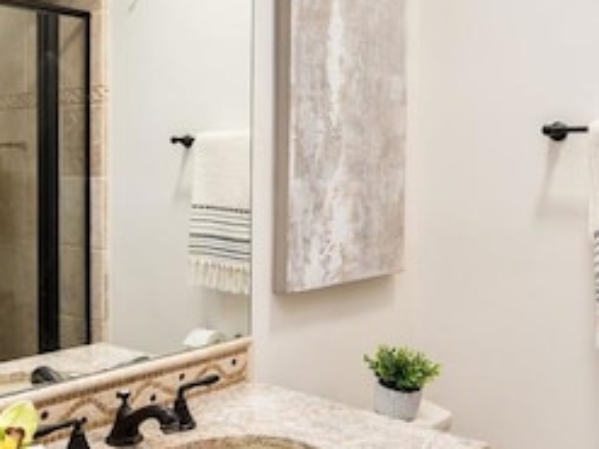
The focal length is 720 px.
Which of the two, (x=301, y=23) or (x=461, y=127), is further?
(x=461, y=127)

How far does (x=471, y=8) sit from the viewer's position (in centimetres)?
195

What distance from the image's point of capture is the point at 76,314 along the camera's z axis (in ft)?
4.30

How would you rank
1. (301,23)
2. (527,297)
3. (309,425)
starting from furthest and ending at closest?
1. (527,297)
2. (301,23)
3. (309,425)

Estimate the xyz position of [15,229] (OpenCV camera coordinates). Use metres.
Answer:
(-0.48, 0.01, 1.19)

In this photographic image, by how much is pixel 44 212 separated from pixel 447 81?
122cm

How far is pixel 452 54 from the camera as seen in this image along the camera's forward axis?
6.56 ft

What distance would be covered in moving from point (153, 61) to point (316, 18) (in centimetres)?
43

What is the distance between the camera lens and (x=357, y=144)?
70.5 inches

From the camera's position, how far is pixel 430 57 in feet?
6.71

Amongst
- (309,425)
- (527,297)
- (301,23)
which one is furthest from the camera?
(527,297)

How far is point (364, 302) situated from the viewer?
6.35ft

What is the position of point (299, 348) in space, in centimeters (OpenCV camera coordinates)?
(0, 29, 173)

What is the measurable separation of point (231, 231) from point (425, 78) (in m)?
0.84

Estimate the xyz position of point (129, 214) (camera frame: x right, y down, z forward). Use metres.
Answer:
(-0.33, -0.02, 1.40)

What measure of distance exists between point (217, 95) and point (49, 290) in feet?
1.75

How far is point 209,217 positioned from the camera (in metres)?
1.52

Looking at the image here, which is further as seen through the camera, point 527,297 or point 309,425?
point 527,297

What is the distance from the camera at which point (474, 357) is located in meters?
2.03

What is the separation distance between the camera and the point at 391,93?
191 centimetres

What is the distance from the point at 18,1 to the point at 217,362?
0.81 metres

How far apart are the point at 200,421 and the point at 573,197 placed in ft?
3.51

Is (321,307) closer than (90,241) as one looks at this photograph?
No
